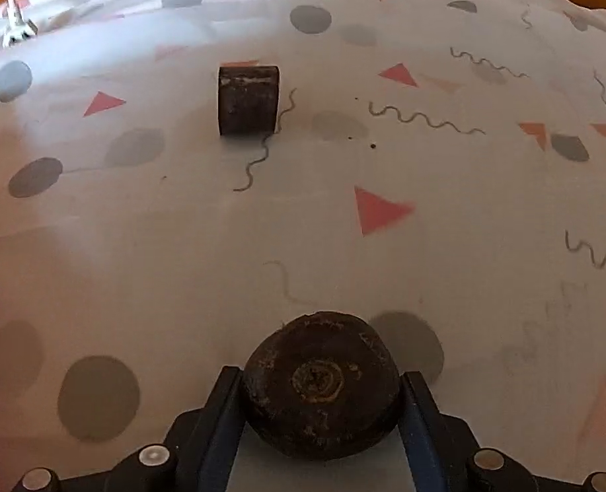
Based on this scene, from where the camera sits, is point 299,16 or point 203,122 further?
point 299,16

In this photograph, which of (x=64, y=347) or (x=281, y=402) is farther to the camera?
(x=64, y=347)

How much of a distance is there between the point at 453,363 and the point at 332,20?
25.4cm

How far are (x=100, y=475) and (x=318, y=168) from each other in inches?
5.89

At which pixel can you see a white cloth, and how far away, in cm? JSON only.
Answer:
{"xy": [456, 236], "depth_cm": 16.3}

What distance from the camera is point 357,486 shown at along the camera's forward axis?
0.10 meters

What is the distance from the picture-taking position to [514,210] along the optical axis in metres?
0.17

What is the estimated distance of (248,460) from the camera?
0.11 metres

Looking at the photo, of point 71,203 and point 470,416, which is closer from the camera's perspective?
point 470,416

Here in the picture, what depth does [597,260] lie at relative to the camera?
0.16 meters

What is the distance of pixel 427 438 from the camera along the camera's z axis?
3.18 inches

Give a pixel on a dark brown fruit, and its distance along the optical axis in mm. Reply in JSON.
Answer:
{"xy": [322, 395], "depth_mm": 99}

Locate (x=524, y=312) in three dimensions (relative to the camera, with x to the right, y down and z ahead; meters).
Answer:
(0.087, 0.025, 0.142)

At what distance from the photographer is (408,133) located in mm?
204

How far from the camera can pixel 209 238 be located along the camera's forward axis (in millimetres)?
155

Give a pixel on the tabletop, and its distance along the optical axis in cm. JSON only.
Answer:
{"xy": [489, 223], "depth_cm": 16.9}

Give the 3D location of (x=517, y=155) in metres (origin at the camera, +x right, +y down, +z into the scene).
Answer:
(0.120, -0.053, 0.202)

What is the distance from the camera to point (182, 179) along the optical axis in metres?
0.17

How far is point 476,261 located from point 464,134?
89 mm
